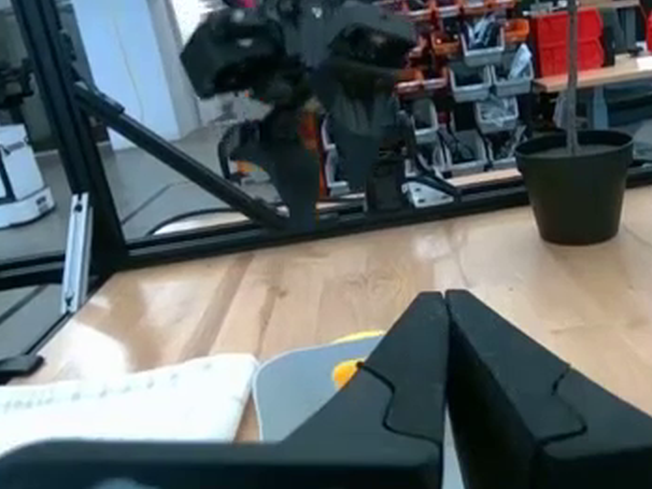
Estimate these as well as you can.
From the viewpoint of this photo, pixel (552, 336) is 0.453 m away.
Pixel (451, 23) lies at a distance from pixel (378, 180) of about 1.780 m.
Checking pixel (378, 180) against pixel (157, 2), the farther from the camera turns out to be pixel (157, 2).
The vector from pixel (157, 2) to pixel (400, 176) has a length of 5.036 m.
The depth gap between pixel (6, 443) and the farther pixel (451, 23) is 1.848 m.
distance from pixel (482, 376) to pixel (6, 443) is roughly 0.457 m
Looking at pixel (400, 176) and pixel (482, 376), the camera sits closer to pixel (482, 376).
